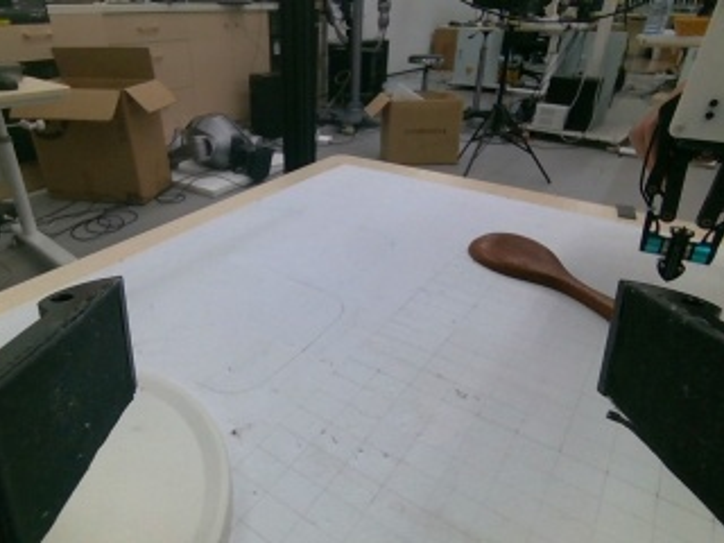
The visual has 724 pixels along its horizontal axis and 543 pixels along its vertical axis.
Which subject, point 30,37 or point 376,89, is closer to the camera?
point 30,37

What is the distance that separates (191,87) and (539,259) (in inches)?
120.44

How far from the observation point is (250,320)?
386 millimetres

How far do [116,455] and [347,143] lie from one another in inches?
125.53

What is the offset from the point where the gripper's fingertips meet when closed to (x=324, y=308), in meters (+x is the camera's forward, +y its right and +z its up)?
(0.290, -0.031, -0.023)

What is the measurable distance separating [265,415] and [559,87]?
3.698 metres

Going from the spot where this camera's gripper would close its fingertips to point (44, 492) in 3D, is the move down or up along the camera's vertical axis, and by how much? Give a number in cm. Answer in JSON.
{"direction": "down", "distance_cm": 2.2}

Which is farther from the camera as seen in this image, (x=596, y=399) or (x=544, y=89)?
(x=544, y=89)

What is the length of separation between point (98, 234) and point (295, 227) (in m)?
1.750

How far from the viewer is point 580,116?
135.05 inches

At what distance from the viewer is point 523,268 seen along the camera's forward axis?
1.510 ft

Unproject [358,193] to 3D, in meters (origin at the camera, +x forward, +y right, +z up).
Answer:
(0.646, -0.006, 0.102)

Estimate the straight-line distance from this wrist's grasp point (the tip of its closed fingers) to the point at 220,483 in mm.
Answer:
179

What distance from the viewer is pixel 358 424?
0.297 metres

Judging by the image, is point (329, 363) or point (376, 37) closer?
point (329, 363)

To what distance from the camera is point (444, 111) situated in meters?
2.800

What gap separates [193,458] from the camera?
25.5 centimetres

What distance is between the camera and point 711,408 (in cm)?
7.2

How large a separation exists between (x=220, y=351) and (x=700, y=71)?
1.150ft

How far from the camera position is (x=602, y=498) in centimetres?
26.4

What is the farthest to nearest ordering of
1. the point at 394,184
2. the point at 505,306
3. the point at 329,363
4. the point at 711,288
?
the point at 394,184 > the point at 711,288 > the point at 505,306 > the point at 329,363

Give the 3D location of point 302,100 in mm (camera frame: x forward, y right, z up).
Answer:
(1497, -187, 526)

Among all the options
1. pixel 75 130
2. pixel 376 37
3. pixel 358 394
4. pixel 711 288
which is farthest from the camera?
pixel 376 37

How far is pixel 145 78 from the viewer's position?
7.332ft

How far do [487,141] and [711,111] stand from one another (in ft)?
10.725

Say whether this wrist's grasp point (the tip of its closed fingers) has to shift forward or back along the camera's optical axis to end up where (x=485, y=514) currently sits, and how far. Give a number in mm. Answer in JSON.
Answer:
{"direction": "forward", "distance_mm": 137}

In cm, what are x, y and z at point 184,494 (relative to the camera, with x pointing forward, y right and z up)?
(23.6, -8.8, -11.1)
